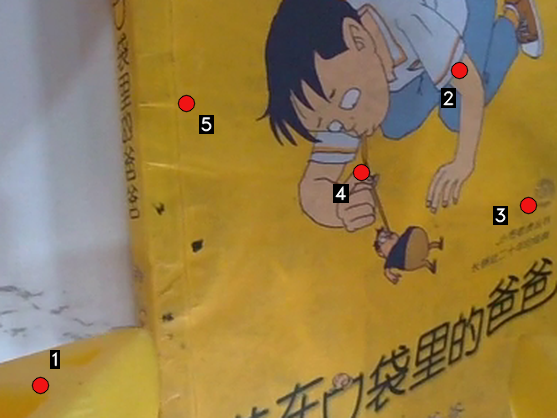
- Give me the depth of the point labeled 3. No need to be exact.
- 7 inches
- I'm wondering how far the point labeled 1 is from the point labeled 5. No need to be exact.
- 2 inches
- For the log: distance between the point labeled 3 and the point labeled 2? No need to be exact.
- 2 inches
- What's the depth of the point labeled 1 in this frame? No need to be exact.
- 3 inches
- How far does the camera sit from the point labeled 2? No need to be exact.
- 6 inches
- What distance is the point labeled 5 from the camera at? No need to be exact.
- 5 inches
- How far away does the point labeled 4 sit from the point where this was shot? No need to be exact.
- 5 inches
